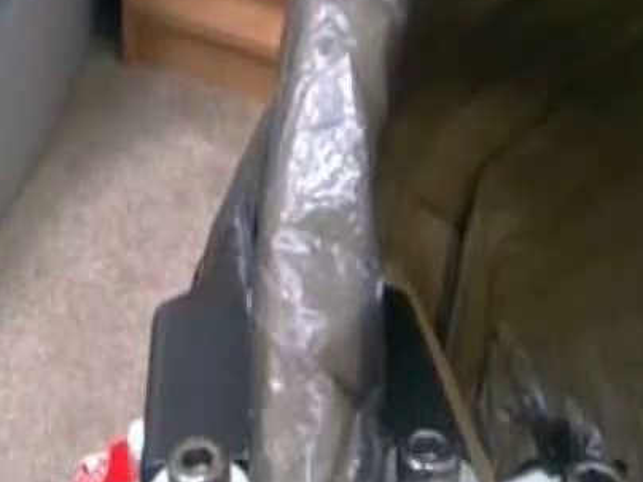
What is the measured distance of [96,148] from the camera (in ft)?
2.969

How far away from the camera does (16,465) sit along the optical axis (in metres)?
0.628

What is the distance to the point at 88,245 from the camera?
2.635ft

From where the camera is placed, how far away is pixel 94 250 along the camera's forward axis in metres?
0.801

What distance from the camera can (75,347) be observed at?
2.344ft

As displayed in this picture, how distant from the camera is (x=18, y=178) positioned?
813 millimetres

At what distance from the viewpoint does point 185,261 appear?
811 mm

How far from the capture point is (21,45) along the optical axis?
2.498ft

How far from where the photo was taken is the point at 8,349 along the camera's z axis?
0.700 metres
